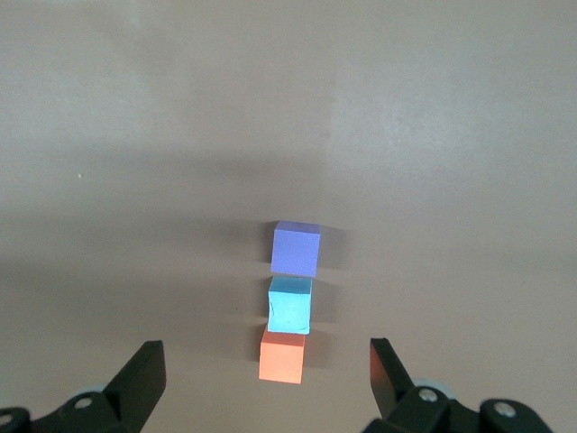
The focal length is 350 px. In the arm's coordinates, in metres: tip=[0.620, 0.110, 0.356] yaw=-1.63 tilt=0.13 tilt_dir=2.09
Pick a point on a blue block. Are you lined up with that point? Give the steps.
Blue block: pixel (297, 239)
Spot straight below the gripper: (308, 213)
Gap right in the image ≈ -0.011 m
Gap up in the image ≈ -0.025 m
Image right, in the arm's axes = (cos(yaw), sin(yaw)) = (cos(-1.63), sin(-1.63)) = (-0.059, -0.998)
Image up, in the arm's axes = (-sin(yaw), cos(yaw)) = (0.998, -0.059)
Move = gap right * image right + gap up * image up = -0.011 * (-0.059, -0.998) + (-0.025) * (0.998, -0.059) = (-0.024, 0.012) m
New position = tip + move = (0.620, 0.110) + (-0.024, 0.012) = (0.596, 0.122) m
Distance to move = sqrt((-0.024)^2 + 0.012^2) = 0.027 m
Lined up (within 0.02 m)? 0.027 >= 0.02, so no
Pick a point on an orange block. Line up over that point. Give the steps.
Orange block: pixel (281, 349)
Spot straight below the gripper: (308, 213)
Gap right in the image ≈ -0.035 m
Gap up in the image ≈ -0.187 m
Image right, in the arm's axes = (cos(yaw), sin(yaw)) = (cos(-1.63), sin(-1.63)) = (-0.059, -0.998)
Image up, in the arm's axes = (-sin(yaw), cos(yaw)) = (0.998, -0.059)
Move = gap right * image right + gap up * image up = -0.035 * (-0.059, -0.998) + (-0.187) * (0.998, -0.059) = (-0.185, 0.046) m
New position = tip + move = (0.620, 0.110) + (-0.185, 0.046) = (0.435, 0.156) m
Distance to move = sqrt((-0.185)^2 + 0.046^2) = 0.191 m
Already lined up (within 0.02 m)? 0.191 >= 0.02, so no
